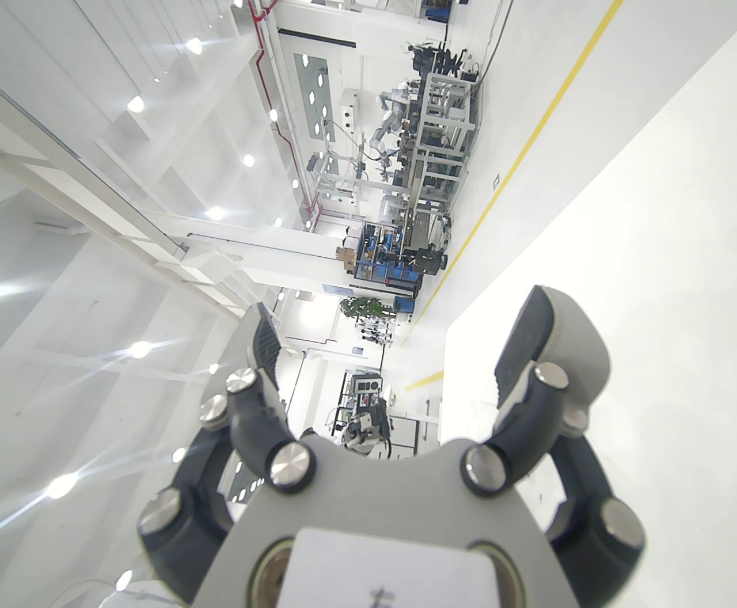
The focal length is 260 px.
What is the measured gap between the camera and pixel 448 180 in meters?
4.096

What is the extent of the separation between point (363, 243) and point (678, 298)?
505.5 cm

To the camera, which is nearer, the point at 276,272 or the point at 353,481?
the point at 353,481

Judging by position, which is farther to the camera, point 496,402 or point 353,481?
point 496,402

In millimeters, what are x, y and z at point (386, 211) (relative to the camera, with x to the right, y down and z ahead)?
(-71, -1283, 4511)

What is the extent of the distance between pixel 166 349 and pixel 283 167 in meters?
4.514

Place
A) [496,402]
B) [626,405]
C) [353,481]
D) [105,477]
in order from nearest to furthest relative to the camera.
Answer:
[353,481], [626,405], [496,402], [105,477]

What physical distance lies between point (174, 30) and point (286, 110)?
7.984 ft

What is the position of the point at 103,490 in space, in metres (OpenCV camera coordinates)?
(-4.320, 3.104, 3.823)

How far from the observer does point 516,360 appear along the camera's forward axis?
0.289 ft

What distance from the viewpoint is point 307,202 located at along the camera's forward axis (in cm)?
666.2

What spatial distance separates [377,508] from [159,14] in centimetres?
567.9

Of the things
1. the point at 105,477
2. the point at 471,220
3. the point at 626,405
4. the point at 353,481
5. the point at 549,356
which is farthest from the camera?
the point at 105,477

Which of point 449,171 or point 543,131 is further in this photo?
point 449,171

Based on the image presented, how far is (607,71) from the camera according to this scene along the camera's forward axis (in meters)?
1.345

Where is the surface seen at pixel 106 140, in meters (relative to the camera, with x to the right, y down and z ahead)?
(-3.576, -1.810, 3.214)

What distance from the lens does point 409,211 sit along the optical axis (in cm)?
425.2

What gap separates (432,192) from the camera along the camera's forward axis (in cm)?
421.5

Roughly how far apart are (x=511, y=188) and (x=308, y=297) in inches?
239.19

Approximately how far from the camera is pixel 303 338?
7.112 meters

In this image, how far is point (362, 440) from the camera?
17.56 inches

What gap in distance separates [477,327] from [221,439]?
64.6 cm

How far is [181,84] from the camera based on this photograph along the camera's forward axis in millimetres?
3849
